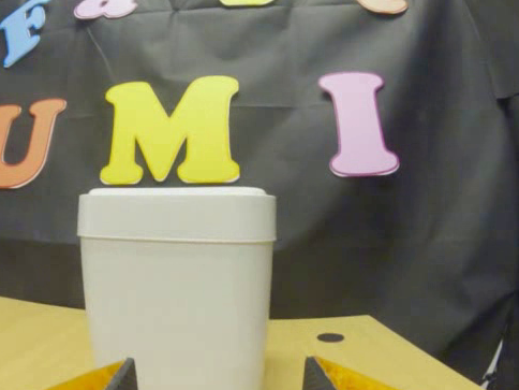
(1) What's the z-distance of the white bin from the camera, in cm? Format: JSON
Solution: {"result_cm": 29.6}
(2) What is the distance between the camera and the lid, in cm? Format: JSON
Solution: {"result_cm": 29.2}
(3) How long is the lid, measured along its longest visible side, in cm? Format: JSON
Solution: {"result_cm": 18.5}
